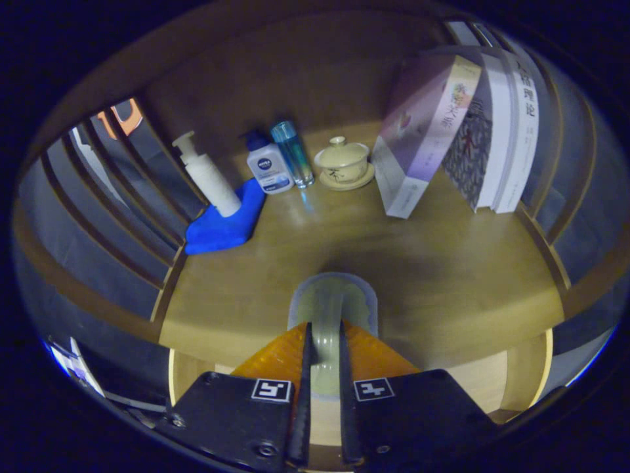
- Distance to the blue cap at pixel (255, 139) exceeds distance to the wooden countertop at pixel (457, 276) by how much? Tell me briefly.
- Looks like 10.7 cm.
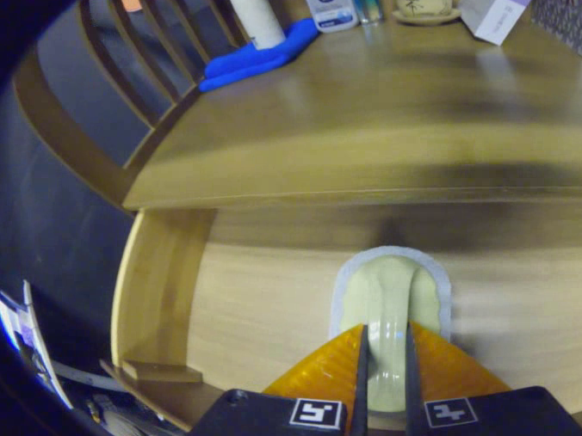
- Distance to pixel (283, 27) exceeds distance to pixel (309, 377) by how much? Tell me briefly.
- Looks like 23.7 cm.
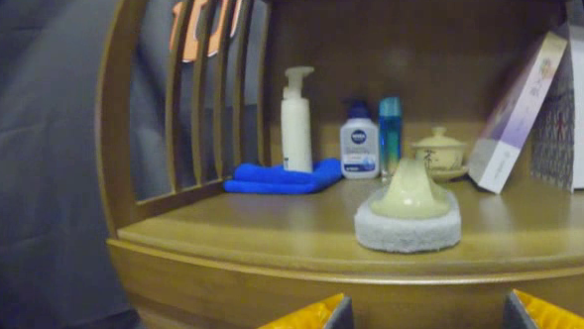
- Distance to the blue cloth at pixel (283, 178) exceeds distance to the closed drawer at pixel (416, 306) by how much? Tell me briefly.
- Looks like 26.7 cm.
